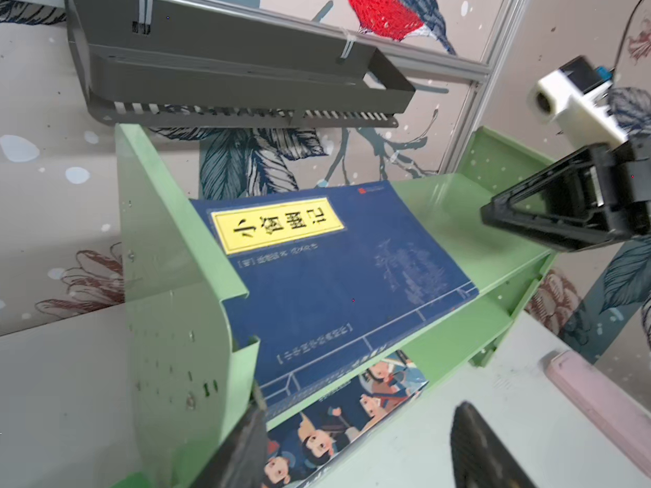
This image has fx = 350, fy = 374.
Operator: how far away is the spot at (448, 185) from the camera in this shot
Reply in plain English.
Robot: The range from the camera to the spot at (448, 185) is 0.527m.
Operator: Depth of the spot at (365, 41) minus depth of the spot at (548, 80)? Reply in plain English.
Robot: In this image, the spot at (365, 41) is behind the spot at (548, 80) by roughly 0.268m.
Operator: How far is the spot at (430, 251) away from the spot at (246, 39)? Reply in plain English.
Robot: A string stretched from the spot at (430, 251) to the spot at (246, 39) would measure 0.346m.
